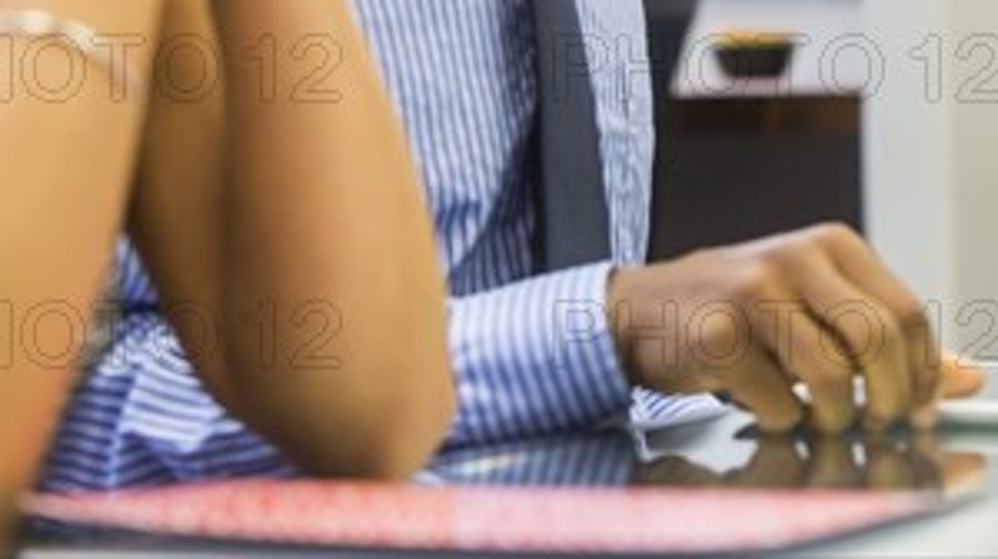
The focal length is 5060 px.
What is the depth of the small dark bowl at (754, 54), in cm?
526.7
